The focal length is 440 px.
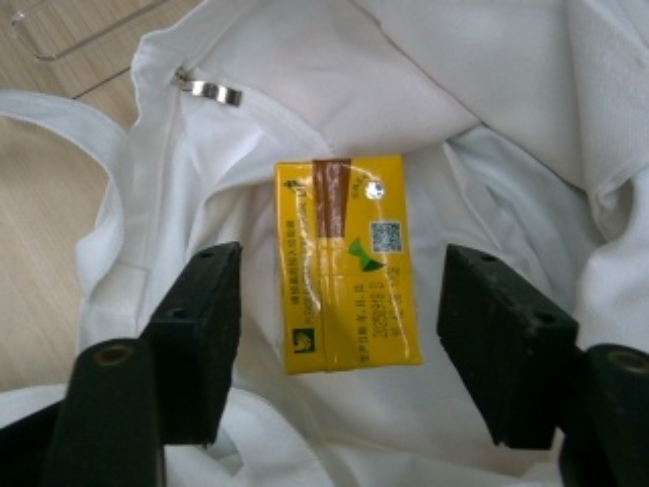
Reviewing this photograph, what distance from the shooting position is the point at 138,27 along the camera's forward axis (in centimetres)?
24.2

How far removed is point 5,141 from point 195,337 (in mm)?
226

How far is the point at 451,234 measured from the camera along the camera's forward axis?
23.7 cm

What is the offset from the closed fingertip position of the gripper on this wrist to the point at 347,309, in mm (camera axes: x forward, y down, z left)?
(14, 10, -5)

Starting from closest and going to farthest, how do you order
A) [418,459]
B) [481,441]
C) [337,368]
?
[337,368] → [418,459] → [481,441]

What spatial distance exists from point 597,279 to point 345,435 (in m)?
0.131

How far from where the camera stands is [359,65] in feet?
0.710

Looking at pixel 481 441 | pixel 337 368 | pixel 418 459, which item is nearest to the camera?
pixel 337 368

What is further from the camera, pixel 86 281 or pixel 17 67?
pixel 17 67

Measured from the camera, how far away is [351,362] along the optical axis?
0.125 metres

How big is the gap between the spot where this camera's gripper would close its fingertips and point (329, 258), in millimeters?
16

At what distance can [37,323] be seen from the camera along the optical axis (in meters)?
0.210

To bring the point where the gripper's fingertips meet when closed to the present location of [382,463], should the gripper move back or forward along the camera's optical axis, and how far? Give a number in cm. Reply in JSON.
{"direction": "forward", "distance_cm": 5.5}

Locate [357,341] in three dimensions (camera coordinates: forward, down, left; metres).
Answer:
(0.126, 0.028, -0.009)

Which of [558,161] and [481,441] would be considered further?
[481,441]

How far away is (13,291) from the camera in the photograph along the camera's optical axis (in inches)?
8.31

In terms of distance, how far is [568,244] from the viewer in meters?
0.222

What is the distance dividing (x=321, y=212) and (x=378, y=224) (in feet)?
0.056

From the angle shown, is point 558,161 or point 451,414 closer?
point 558,161

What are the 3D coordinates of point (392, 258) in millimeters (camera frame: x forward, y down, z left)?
(130, 4, -19)

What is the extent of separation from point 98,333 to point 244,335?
0.068 metres

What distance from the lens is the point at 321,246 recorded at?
128 millimetres

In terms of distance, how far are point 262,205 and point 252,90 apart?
5.9 cm

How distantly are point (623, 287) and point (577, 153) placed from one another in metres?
0.063

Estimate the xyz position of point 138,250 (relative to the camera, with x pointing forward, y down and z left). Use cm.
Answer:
(21.6, 0.4, 9.4)

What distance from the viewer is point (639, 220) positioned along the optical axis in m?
0.152

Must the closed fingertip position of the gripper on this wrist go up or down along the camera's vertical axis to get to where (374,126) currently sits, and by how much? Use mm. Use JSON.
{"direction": "up", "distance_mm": 62}
